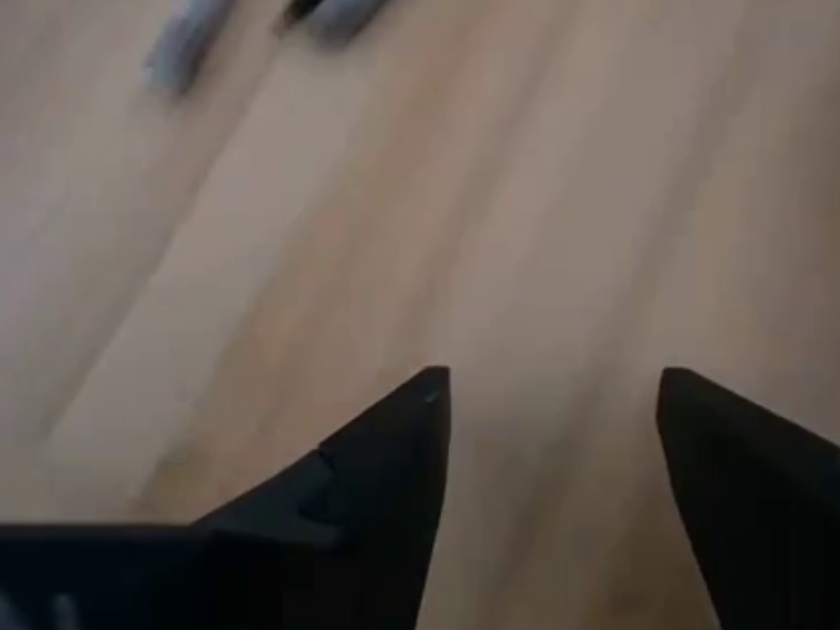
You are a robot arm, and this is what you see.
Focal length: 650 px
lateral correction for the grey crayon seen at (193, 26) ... Left
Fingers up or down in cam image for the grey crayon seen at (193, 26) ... Up
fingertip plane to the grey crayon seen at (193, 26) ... 0.054 meters
